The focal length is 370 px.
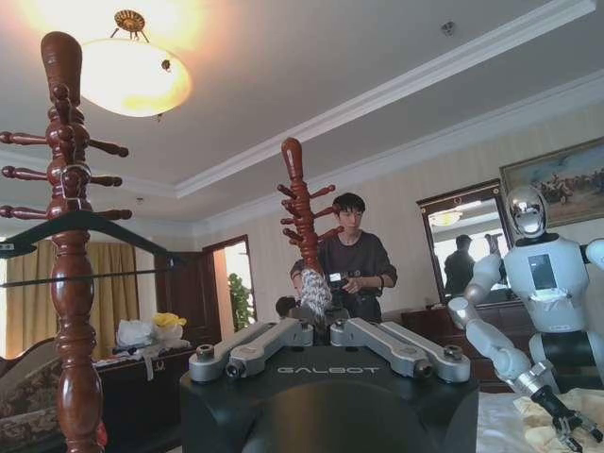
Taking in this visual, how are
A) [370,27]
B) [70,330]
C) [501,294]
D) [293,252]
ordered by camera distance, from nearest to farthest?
[70,330] < [370,27] < [501,294] < [293,252]

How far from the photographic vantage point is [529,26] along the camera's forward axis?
2320 millimetres

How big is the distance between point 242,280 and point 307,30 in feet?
12.078

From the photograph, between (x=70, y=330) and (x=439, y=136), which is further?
(x=439, y=136)

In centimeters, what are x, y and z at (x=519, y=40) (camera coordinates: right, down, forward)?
(143.2, -122.3, 236.4)

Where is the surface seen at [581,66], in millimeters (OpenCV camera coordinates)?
(2145, -1231, 2768)

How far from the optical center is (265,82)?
103.02 inches

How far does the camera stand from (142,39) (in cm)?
203.5

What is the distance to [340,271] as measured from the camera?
7.642ft

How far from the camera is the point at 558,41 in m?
2.402

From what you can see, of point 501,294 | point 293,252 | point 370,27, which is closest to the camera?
point 370,27

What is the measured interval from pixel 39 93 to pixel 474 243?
11.616 feet

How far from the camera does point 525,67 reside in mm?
2652

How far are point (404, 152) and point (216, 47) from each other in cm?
228.4

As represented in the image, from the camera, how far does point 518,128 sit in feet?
10.545

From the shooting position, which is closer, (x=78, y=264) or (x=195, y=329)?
(x=78, y=264)

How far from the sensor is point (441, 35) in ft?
7.788

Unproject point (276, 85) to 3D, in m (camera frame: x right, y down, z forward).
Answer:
(-0.150, -1.045, 2.676)

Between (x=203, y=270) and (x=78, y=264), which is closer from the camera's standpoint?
(x=78, y=264)

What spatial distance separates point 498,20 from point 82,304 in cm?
274.1

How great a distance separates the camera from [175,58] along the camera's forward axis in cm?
170.2

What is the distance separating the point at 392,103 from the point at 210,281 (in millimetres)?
3701

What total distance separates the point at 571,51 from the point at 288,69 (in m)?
1.973
